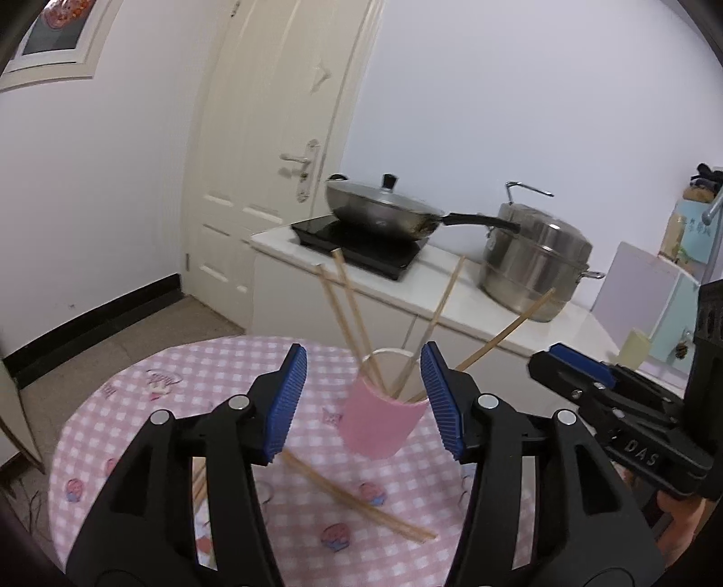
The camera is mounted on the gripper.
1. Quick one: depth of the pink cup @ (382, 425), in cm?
24.0 cm
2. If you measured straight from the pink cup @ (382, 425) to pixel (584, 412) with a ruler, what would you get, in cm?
18.6 cm
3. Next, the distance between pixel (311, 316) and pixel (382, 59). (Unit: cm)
91.1 cm
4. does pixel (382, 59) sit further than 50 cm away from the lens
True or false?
true
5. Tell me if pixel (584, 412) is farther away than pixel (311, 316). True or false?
false
